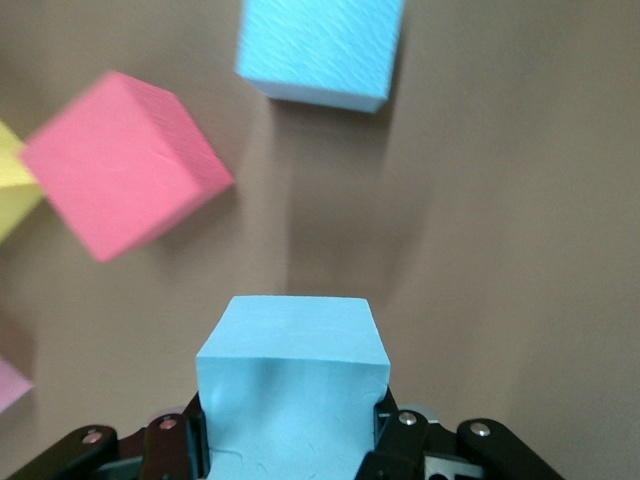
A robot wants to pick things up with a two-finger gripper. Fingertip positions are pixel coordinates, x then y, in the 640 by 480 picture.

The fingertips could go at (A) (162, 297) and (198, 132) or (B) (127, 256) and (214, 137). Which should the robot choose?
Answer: B

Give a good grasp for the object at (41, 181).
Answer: [[136, 259], [197, 107]]

